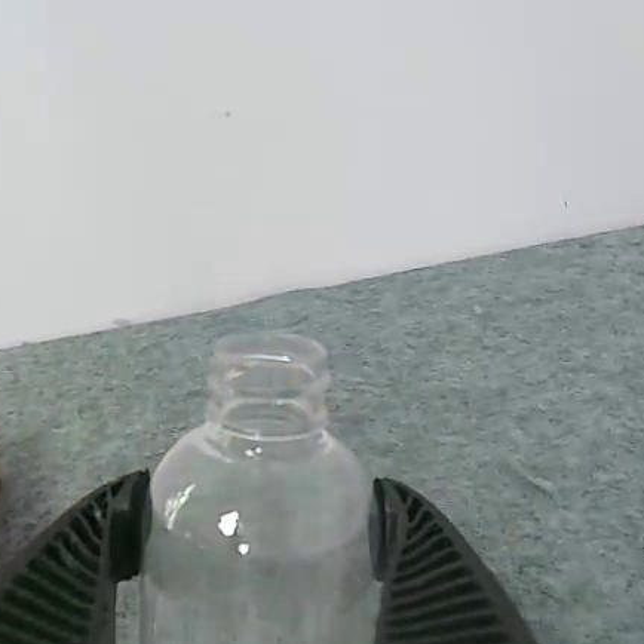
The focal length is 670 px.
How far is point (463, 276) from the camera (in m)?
0.47
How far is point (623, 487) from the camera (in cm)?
29.7
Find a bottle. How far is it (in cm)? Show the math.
Location: (254, 557)
Opposite edges: (149, 523), (371, 523)
Apparent size = 371 - 149 = 222 px
True size ~ 4.0 cm
Depth = focal length * true size / apparent size = 670 * 4.0 / 222 = 12.1 cm
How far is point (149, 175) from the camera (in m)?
0.43
